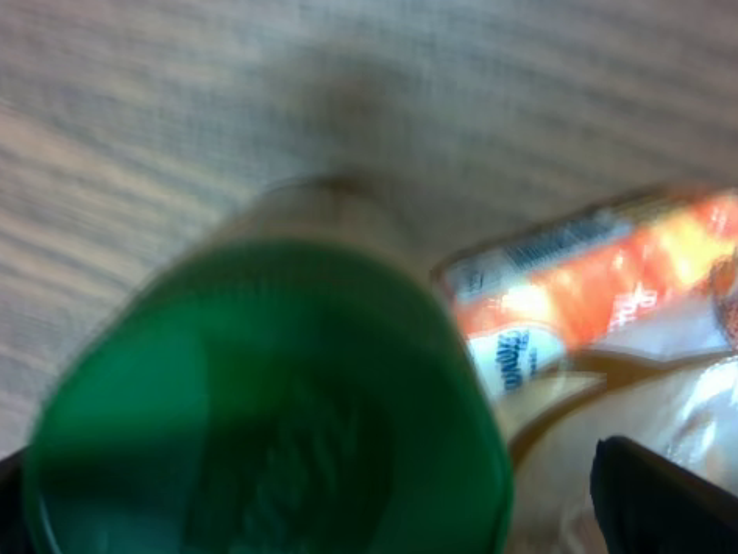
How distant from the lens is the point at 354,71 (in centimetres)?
13.0

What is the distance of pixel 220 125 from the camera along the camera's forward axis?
0.435 feet

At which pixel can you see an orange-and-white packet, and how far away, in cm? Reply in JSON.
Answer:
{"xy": [607, 277], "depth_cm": 12.4}

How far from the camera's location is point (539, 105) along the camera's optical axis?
13.4 centimetres

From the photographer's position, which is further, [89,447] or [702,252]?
[702,252]

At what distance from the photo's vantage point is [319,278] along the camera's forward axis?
0.06 metres

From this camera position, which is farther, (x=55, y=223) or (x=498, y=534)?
(x=55, y=223)

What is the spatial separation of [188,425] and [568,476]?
95 mm

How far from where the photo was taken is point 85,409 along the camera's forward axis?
0.203 feet

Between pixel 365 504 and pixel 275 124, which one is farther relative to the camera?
pixel 275 124

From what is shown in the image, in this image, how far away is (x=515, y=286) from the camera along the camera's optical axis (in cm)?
12.4

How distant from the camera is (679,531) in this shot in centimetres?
7.4

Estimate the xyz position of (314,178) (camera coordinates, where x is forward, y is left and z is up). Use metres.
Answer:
(0.138, 0.015, 0.027)

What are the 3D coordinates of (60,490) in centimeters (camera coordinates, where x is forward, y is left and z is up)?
(6.5, 4.0, -2.8)

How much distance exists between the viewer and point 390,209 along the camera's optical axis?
0.14m

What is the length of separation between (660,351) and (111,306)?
0.15m

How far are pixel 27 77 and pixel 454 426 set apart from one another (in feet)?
0.45

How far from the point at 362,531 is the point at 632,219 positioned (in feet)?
0.33
